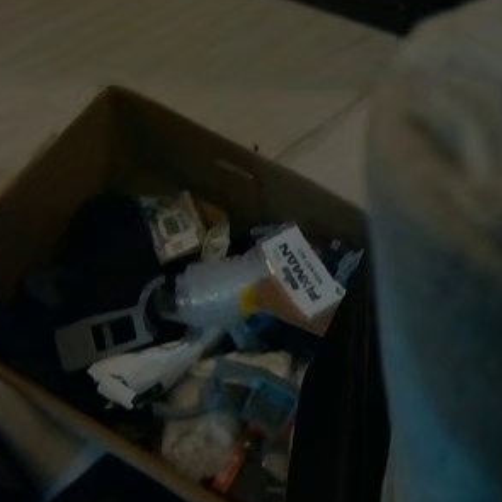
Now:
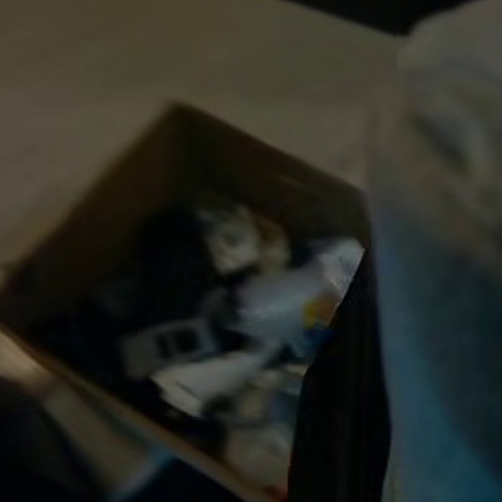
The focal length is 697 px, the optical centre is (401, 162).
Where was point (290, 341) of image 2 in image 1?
[230, 330]
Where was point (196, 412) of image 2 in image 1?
[130, 404]
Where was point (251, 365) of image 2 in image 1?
[189, 354]
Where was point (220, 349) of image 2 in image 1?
[157, 339]
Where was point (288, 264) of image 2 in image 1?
[230, 252]
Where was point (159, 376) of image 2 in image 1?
[94, 369]
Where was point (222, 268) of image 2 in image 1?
[163, 255]
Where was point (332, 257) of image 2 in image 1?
[273, 244]
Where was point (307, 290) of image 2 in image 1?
[248, 278]
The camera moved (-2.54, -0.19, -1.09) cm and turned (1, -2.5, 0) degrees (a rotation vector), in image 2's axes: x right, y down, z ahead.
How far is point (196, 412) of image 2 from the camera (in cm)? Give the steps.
In image 1: (130, 404)
Lens distortion: small
With the camera's turn undone = (130, 404) rotated by (-1, 2.5, 0) degrees = (163, 414)
Shift in x = 163 - 196 = -33 px
Pixels from centre = 163 - 401 = -238 px
Depth = (focal length · move right - pixels from centre · move ahead) / shift = (697 · (-2.54) - (-238) · (-1.09)) / (-33) = (-1770.38 - 259.42) / (-33) = -2029.8 / (-33) = 61.5 cm
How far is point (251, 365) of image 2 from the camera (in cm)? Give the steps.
In image 1: (189, 354)
Lens distortion: small
With the camera's turn undone = (189, 354) rotated by (-1, 2.5, 0) degrees = (221, 365)
Shift in x = 221 - 251 = -30 px
Pixels from centre = 221 - 401 = -180 px
Depth = (focal length · move right - pixels from centre · move ahead) / shift = (697 · (-2.54) - (-180) · (-1.09)) / (-30) = (-1770.38 - 196.2) / (-30) = -1966.58 / (-30) = 65.6 cm
